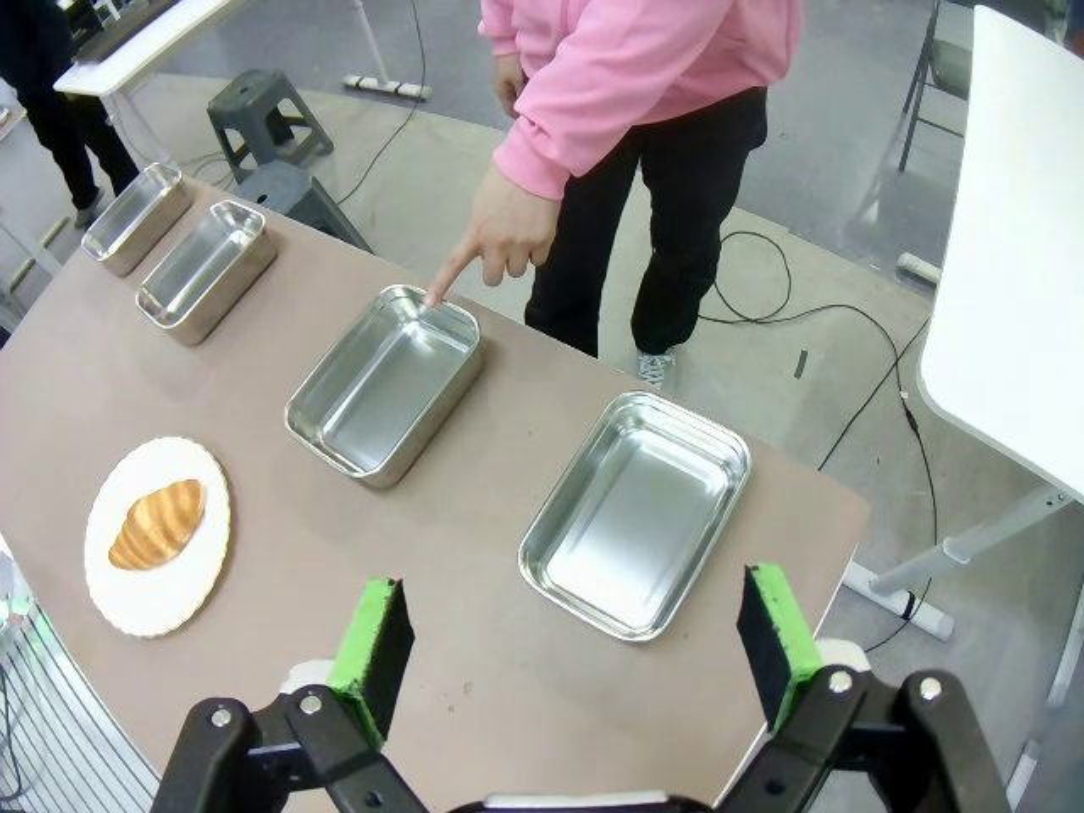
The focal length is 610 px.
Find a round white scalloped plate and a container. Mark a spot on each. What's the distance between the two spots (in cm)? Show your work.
Round white scalloped plate: pixel (144, 602), depth ≈ 51.8 cm
Container: pixel (390, 381), depth ≈ 59.9 cm
Offset in the image plane ≈ 34.2 cm
Depth offset = 59.9 − 51.8 = 8.1 cm
Total distance = √(offset in the image plane² + depth offset²) = √(34.2² + 8.1²) = 35.1 cm
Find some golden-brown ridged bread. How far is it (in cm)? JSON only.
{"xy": [163, 517], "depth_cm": 52.5}
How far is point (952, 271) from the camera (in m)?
0.572
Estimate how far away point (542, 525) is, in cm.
47.7
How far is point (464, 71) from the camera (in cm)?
227.4
